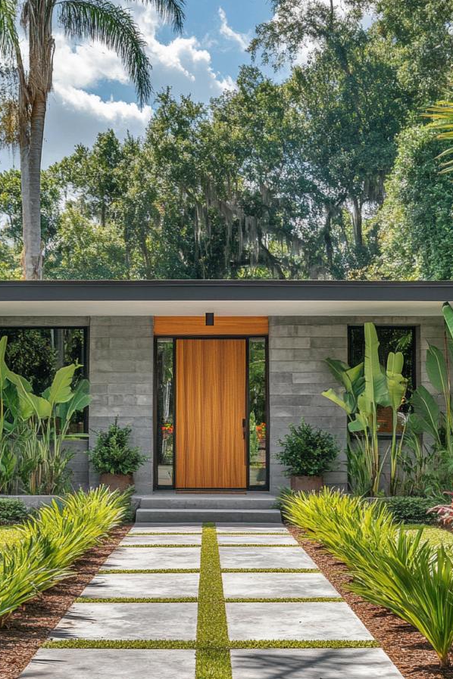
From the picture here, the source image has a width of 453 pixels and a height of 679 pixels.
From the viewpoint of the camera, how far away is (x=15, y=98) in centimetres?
2468

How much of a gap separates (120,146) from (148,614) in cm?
3000

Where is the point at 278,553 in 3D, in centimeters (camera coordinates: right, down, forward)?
(53, 220, 907)

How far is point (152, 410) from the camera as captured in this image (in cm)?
1350

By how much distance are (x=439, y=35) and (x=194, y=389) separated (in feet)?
44.5

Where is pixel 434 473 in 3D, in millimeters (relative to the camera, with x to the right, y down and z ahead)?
(2819, 1819, 12021)

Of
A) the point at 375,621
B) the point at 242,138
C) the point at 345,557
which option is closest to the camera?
the point at 375,621

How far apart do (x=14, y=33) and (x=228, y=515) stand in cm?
695

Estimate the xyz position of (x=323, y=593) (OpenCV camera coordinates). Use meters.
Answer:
(0.77, 2.00, 6.98)

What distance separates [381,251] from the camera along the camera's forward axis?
2986cm

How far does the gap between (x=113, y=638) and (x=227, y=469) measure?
8548mm

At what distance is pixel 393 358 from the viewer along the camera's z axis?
40.1 feet

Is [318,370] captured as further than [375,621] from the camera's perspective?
Yes

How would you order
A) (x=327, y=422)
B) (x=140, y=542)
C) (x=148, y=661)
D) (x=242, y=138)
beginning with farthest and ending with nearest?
1. (x=242, y=138)
2. (x=327, y=422)
3. (x=140, y=542)
4. (x=148, y=661)

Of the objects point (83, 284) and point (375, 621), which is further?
point (83, 284)

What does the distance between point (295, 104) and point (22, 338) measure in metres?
21.4

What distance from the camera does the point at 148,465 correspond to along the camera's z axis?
43.9ft

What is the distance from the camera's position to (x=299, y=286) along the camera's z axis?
1138 cm

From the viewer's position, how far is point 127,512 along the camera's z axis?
11.9 m

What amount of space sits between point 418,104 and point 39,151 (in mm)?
13230

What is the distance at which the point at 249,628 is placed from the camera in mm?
5860

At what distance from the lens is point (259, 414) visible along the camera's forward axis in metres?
14.3

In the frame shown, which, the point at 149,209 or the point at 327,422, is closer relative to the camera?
the point at 327,422
